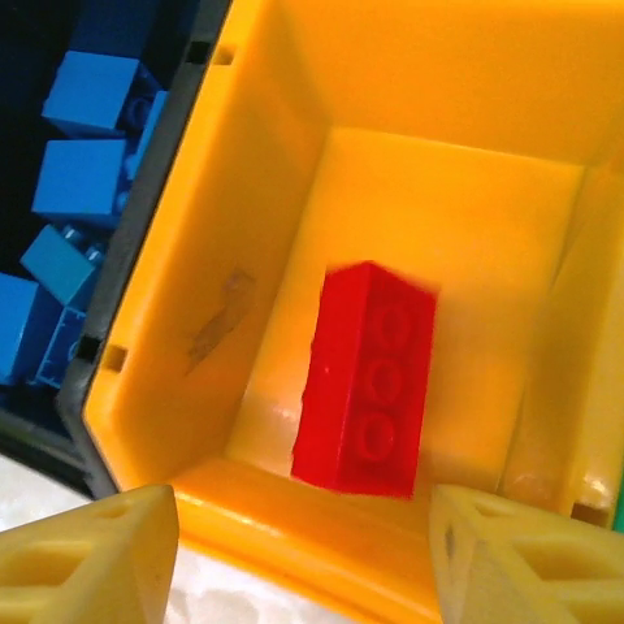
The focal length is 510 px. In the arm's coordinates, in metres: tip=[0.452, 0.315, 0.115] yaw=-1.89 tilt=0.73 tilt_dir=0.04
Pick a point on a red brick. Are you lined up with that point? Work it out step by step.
Red brick: pixel (367, 378)
Where the gripper would land if lowered straight down: (349, 487)
Gap right in the picture ≈ 0.004 m
Gap up in the picture ≈ 0.028 m
Picture right, in the arm's axes = (cos(yaw), sin(yaw)) = (cos(-1.89), sin(-1.89)) = (-0.314, -0.949)
Picture up, in the arm's axes = (-sin(yaw), cos(yaw)) = (0.949, -0.314)
Move = gap right × picture right + gap up × picture up = 0.004 × (-0.314, -0.949) + 0.028 × (0.949, -0.314) = (0.025, -0.013) m
Goal = tip + move = (0.452, 0.315) + (0.025, -0.013) = (0.477, 0.302) m
Distance to move = √(0.025² + (-0.013)²) = 0.028 m
Lined up (within 0.02 m)? 0.028 ≥ 0.02, so no
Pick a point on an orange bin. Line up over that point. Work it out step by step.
Orange bin: pixel (208, 261)
Where the gripper would land if lowered straight down: (349, 487)
Gap right in the picture ≈ -0.040 m
Gap up in the picture ≈ 0.064 m
Picture right, in the arm's axes = (cos(yaw), sin(yaw)) = (cos(-1.89), sin(-1.89)) = (-0.314, -0.949)
Picture up, in the arm's axes = (-sin(yaw), cos(yaw)) = (0.949, -0.314)
Move = gap right × picture right + gap up × picture up = -0.040 × (-0.314, -0.949) + 0.064 × (0.949, -0.314) = (0.073, 0.018) m
Goal = tip + move = (0.452, 0.315) + (0.073, 0.018) = (0.525, 0.333) m
Distance to move = √(0.073² + 0.018²) = 0.075 m
Lined up to begin with (within 0.02 m)? 0.075 ≥ 0.02, so no
